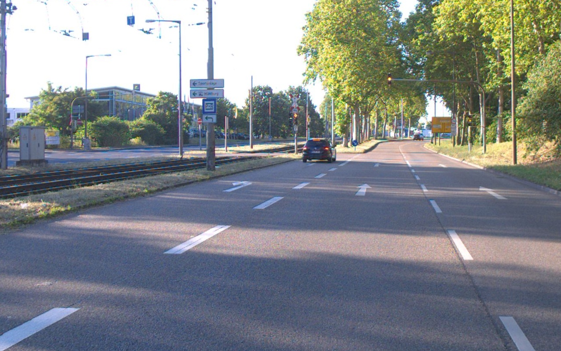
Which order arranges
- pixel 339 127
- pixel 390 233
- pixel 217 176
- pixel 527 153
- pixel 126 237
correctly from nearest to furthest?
pixel 126 237
pixel 390 233
pixel 217 176
pixel 527 153
pixel 339 127

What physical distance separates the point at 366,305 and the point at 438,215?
7956mm

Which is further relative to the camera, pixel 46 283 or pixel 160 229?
pixel 160 229

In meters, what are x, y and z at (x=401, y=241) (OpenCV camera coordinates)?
(1.82, 0.94, 10.64)

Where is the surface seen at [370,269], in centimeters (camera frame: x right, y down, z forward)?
(107, 105, 838)

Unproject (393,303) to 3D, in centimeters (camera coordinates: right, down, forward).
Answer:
(104, 112, 652)

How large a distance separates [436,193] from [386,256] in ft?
35.3

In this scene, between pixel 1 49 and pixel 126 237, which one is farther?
pixel 1 49

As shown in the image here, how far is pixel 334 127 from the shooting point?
258 ft

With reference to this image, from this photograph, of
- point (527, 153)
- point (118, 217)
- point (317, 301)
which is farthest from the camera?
point (527, 153)

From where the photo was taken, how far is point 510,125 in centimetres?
3793

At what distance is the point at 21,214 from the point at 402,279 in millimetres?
7425

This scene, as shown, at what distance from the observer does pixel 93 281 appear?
7429mm

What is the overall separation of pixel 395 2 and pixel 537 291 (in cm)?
7265

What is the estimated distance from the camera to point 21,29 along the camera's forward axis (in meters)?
29.5

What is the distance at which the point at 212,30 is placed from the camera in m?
28.2

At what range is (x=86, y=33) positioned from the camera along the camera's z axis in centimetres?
3108

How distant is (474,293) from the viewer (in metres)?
7.00

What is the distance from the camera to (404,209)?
15.3 m

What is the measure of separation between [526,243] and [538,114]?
26.1 metres

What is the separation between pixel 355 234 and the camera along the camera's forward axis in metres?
11.2

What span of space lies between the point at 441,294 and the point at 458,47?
236 feet

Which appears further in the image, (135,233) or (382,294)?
(135,233)
